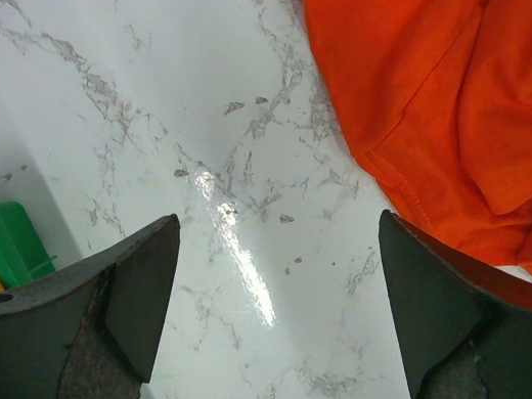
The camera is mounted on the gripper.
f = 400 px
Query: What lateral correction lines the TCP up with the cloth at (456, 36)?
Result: Right 12.7 centimetres.
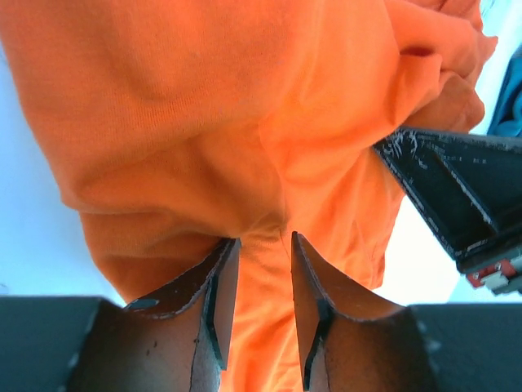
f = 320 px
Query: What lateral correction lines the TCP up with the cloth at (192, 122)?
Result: Left 2.1 centimetres.
